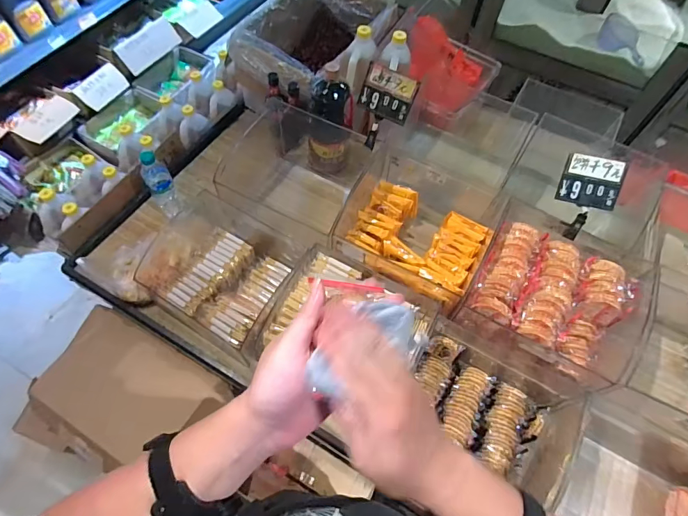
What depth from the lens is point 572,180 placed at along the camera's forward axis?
2.652 feet

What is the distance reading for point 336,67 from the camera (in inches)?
34.82

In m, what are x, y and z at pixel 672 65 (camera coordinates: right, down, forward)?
(1.179, -0.693, 1.434)

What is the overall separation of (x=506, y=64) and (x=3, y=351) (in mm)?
2434

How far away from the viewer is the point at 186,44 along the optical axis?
231.0 centimetres

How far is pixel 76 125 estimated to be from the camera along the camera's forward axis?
1982 millimetres

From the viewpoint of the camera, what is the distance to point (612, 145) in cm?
112.2

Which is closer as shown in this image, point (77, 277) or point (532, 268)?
point (532, 268)

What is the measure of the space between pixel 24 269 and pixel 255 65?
1.444 metres

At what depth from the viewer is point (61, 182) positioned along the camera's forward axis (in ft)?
6.121

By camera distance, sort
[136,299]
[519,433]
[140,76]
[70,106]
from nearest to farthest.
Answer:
[519,433] < [136,299] < [70,106] < [140,76]

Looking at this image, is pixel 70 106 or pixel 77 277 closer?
pixel 77 277

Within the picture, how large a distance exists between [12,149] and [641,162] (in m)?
2.386

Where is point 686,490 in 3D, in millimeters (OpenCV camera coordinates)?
(656, 446, 765)

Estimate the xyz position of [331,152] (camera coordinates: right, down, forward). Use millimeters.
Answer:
(-33, -275, 1042)

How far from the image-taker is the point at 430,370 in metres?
0.866

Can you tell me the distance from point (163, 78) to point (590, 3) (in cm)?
221.5

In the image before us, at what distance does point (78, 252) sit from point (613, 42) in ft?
6.711

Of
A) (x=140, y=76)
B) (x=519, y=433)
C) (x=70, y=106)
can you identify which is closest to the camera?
(x=519, y=433)

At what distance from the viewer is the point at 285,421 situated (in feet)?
1.065

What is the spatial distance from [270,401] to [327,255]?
1.903 ft

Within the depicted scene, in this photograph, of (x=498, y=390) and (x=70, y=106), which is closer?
(x=498, y=390)

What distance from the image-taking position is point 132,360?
1.018 m
